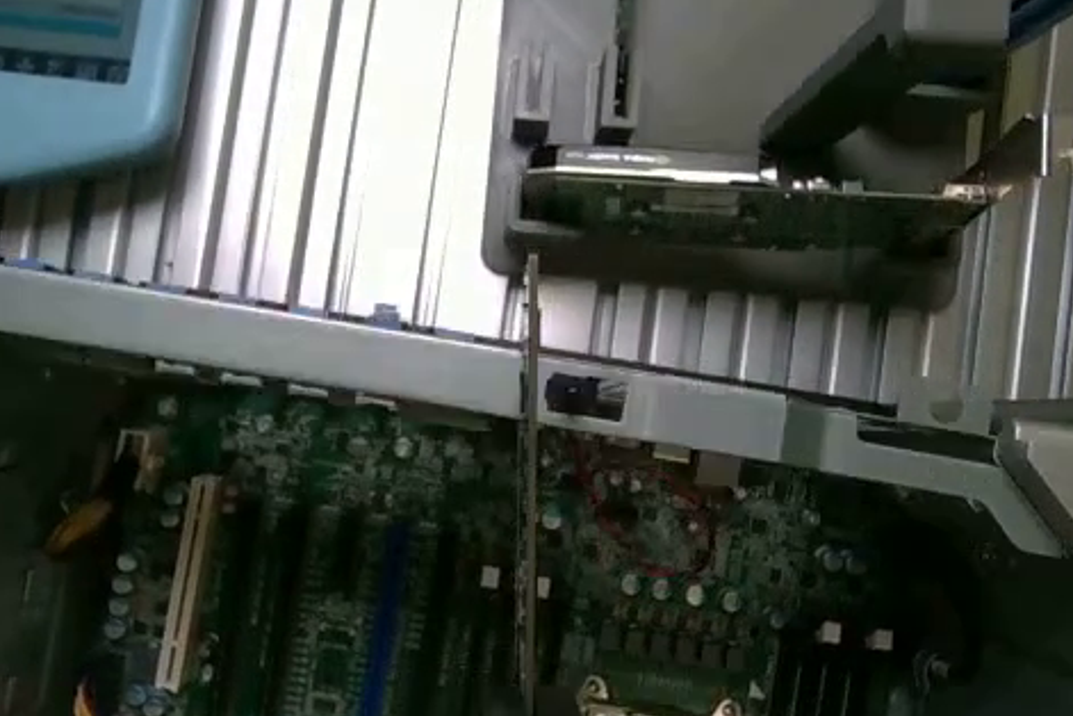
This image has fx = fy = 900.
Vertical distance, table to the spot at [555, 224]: 4.2 cm
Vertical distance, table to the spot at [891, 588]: 2.1 cm
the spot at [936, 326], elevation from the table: 0.0 cm
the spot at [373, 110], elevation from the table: 0.0 cm
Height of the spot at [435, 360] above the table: 17.2 cm
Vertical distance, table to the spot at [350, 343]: 17.2 cm
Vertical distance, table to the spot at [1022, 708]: 9.9 cm
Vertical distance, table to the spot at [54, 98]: 4.3 cm
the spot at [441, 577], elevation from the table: 2.0 cm
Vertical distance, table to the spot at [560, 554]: 1.9 cm
